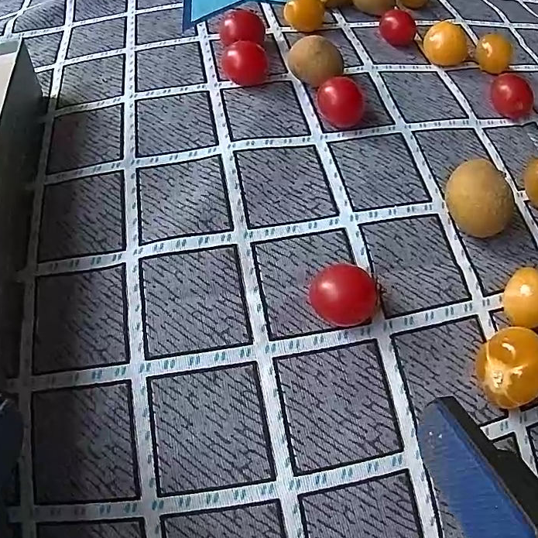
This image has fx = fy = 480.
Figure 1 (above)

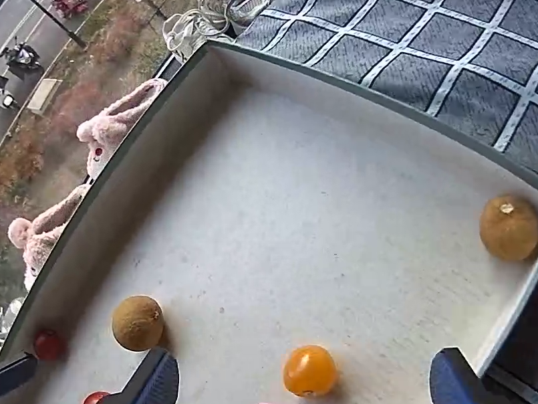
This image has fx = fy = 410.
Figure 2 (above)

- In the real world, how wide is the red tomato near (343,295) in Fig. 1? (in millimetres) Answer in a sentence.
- Side to side, the width of the red tomato near (343,295) in Fig. 1 is about 22 millimeters.
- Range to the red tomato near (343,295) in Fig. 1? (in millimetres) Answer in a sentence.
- The image puts the red tomato near (343,295) in Fig. 1 at a depth of 139 millimeters.
